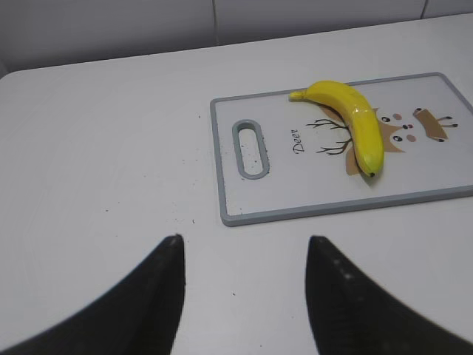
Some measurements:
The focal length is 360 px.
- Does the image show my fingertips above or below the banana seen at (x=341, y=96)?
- below
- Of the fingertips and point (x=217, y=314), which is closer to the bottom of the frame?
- point (x=217, y=314)
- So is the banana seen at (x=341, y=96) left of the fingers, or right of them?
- right
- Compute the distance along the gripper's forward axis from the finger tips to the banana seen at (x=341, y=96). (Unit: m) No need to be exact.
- approximately 0.40 meters
